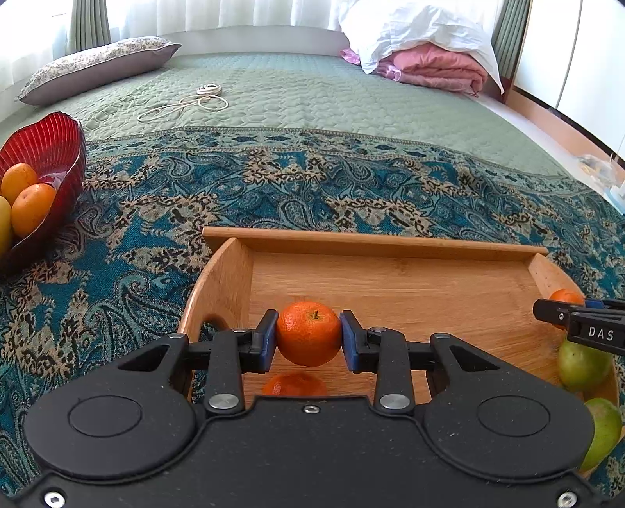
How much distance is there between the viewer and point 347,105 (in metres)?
0.620

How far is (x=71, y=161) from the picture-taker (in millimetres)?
242

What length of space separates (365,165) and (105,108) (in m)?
0.635

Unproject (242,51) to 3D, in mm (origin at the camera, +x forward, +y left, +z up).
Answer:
(1198, 342, 974)

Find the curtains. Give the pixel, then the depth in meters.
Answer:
(219, 14), 1.024 meters

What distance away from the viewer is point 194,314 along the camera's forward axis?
0.518 ft

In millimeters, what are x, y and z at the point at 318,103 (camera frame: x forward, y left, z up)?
(604, -19, 323)

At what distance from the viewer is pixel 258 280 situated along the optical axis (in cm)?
22.1

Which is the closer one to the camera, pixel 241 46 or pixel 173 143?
pixel 173 143

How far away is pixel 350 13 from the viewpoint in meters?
1.020

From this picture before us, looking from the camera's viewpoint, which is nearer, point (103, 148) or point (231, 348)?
point (231, 348)

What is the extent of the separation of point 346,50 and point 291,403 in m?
1.540

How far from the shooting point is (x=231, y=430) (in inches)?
1.99

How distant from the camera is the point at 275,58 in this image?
1.068 metres

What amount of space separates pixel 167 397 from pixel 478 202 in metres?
0.415

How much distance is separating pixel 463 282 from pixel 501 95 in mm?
1618

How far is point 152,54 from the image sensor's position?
800 mm

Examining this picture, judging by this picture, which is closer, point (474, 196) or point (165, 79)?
point (474, 196)
